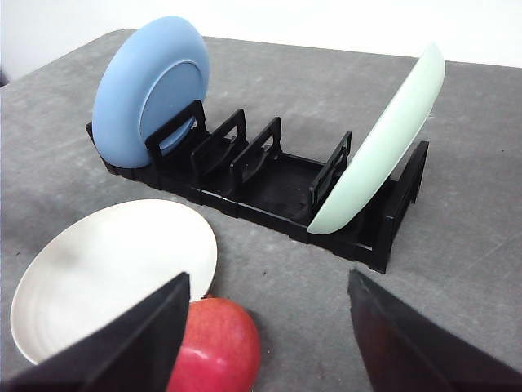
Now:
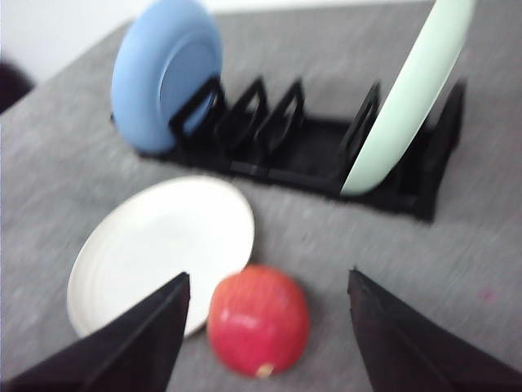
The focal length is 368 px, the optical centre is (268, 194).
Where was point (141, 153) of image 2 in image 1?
[111, 168]
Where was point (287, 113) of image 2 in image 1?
[264, 146]
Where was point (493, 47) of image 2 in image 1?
[457, 112]
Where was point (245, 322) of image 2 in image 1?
[199, 353]
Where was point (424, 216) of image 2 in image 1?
[378, 264]
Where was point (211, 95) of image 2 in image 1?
[191, 119]
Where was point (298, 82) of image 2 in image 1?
[278, 117]
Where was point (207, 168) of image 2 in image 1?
[178, 192]
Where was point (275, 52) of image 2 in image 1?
[257, 86]
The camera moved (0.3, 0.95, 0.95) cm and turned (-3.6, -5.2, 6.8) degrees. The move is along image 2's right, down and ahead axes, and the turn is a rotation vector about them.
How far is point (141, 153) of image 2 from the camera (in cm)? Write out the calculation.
Match in image 1: (111, 168)
Lens distortion: small
Corrected for the turn = (111, 168) rotated by (3.6, 5.2, -6.8) degrees = (145, 162)
Parallax in y = 162 - 153 = 9 px, too small to triangulate
Depth by eye: about 52.8 cm
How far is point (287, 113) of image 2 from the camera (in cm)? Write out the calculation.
Match in image 1: (264, 146)
Lens distortion: small
Corrected for the turn = (264, 146) rotated by (3.6, 5.2, -6.8) degrees = (290, 121)
Parallax in y = 121 - 113 = 8 px, too small to triangulate
Depth by eye: about 45.3 cm
